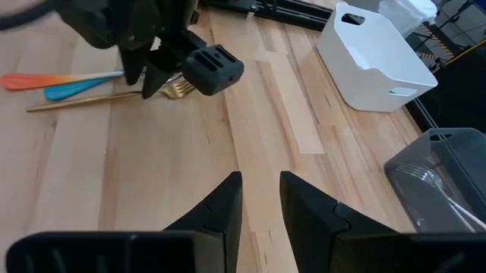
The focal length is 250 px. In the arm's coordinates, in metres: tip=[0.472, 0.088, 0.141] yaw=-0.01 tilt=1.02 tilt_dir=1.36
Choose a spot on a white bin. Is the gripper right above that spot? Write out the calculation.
White bin: pixel (382, 76)
Where the gripper would land: (200, 249)
Offset right in the picture: about 0.232 m
Offset up in the picture: about 0.238 m
Picture right, in the arm's axes = (cos(yaw), sin(yaw)) = (cos(-0.01), sin(-0.01)) = (1.000, -0.010)
Picture up, in the arm's axes = (-sin(yaw), cos(yaw)) = (0.010, 1.000)
Move = offset right * picture right + offset up * picture up = 0.232 * (1.000, -0.010) + 0.238 * (0.010, 1.000) = (0.234, 0.236) m
Target = tip + move = (0.472, 0.088) + (0.234, 0.236) = (0.706, 0.324) m
Length of the move = sqrt(0.234^2 + 0.236^2) = 0.332 m
Lined up (within 0.02 m)? 0.332 >= 0.02, so no
